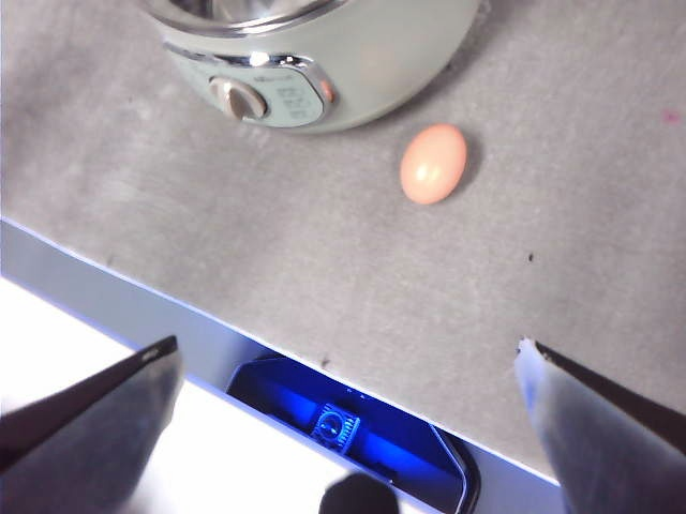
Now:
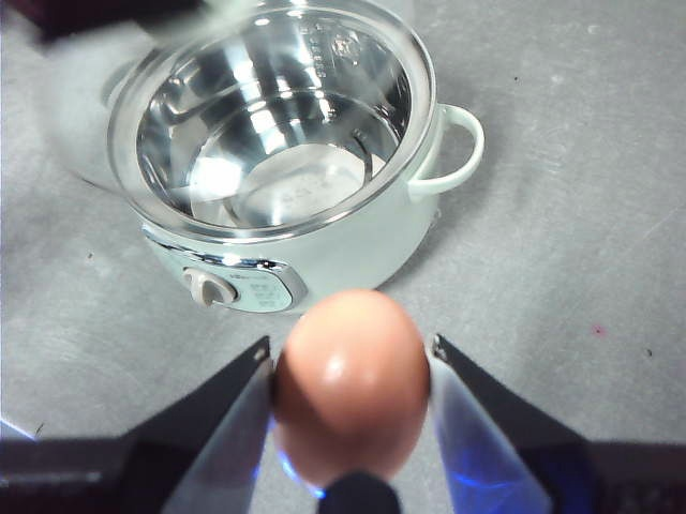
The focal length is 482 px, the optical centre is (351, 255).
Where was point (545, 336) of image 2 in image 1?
[607, 130]
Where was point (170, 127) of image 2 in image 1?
out of view
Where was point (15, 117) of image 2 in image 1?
out of view
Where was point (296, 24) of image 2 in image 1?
out of view
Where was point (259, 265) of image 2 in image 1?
[283, 61]
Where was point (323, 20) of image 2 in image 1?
out of view
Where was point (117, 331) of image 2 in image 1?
[165, 169]
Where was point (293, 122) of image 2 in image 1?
out of view
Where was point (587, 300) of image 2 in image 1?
[660, 85]
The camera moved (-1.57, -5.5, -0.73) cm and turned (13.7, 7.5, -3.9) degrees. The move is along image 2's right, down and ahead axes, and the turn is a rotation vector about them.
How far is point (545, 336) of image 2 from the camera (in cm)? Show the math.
Match in image 1: (607, 130)
Lens distortion: small
Corrected for the turn = (607, 130) rotated by (-13.7, -7.5, 3.9) degrees = (529, 266)
Parallax in y = 266 − 336 = -70 px
Pixels from centre = 266 − 255 = 11 px
Depth = (focal length × move down − pixels from centre × move ahead) / parallax = (482 × (-5.5) − 11 × (-0.73)) / (-70) = (-2651 − (-8.03)) / (-70) = -2642.97 / (-70) = 37.8 cm
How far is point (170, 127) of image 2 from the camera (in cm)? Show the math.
Match in image 1: out of view, so can't triangulate
Depth by eye ≈ 40.3 cm
